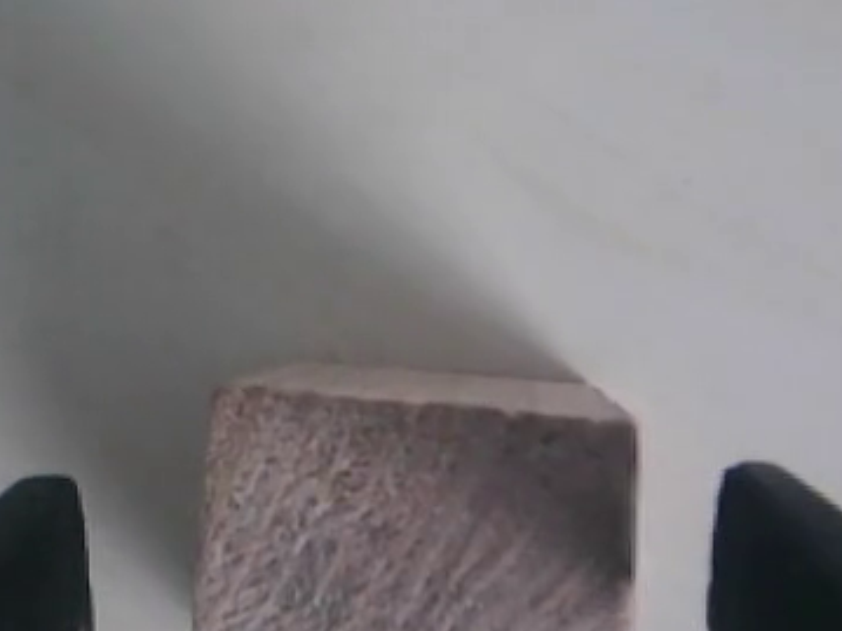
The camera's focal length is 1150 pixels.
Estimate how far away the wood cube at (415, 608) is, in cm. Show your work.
Actual size ≈ 4.9 cm
Endpoints: (194, 595), (630, 622)
Size in pixels = sqrt((630 - 194)^2 + (622 - 595)^2) = 437 px
Distance = focal length * actual size / size in pixels = 1150 * 4.9 / 437 = 12.9 cm
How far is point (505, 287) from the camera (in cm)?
18.4
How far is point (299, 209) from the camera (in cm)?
18.7
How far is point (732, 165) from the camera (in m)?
0.183
